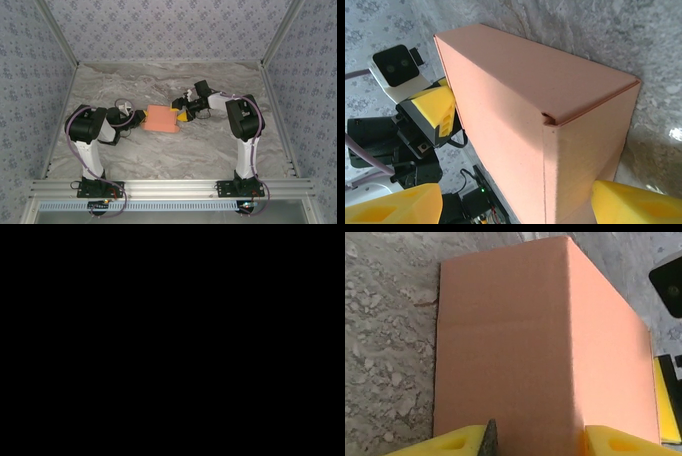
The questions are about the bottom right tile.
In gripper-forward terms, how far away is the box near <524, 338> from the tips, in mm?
Around 16 mm to go.
